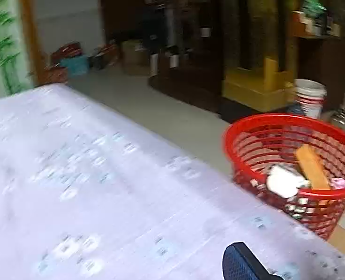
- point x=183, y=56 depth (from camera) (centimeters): 345
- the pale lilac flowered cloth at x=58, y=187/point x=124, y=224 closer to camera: point x=124, y=224
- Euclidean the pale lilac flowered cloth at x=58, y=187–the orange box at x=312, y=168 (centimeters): 35
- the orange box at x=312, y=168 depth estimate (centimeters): 38
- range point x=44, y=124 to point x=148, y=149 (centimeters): 25
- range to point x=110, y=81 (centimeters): 379
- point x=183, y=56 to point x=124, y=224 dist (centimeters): 338
